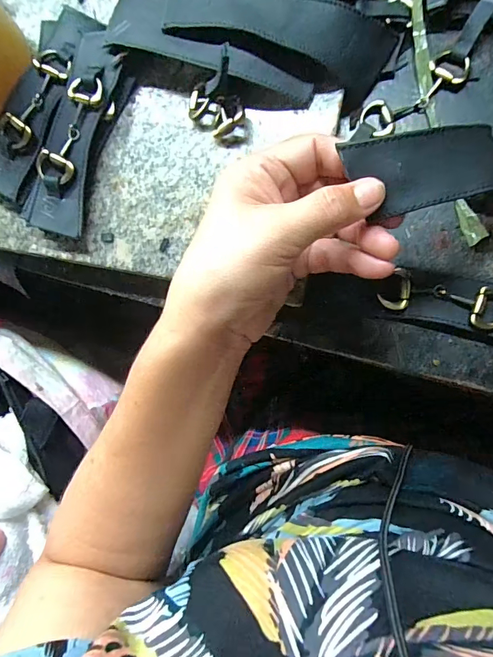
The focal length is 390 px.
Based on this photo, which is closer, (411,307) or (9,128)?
(411,307)

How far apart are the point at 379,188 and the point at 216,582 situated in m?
0.216

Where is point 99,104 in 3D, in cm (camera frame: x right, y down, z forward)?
(-9.8, -15.0, 26.1)

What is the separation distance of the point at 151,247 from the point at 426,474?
0.257 meters

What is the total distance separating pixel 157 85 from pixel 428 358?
0.256 m

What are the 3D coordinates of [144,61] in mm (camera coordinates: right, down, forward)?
(-68, -178, 261)

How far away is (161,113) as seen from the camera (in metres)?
0.268

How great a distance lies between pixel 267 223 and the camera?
0.176m

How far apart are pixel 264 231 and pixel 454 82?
17.8cm

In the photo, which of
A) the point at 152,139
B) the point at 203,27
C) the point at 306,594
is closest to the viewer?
the point at 306,594

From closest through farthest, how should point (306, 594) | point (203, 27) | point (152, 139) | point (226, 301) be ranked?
point (226, 301) < point (306, 594) < point (203, 27) < point (152, 139)

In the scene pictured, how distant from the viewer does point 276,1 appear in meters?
0.230

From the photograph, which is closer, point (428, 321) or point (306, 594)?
point (306, 594)

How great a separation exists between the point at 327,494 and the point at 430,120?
0.265 meters

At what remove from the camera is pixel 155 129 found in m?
0.268

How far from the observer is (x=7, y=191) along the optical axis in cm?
27.2

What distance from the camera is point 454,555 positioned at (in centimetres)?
23.9

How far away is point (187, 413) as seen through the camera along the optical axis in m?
0.220

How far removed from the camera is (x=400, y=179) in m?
0.182

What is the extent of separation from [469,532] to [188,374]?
21.4 centimetres

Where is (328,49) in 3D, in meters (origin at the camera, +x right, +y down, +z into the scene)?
(0.049, -0.168, 0.234)

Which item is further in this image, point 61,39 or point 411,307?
point 61,39

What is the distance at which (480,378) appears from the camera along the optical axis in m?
0.237
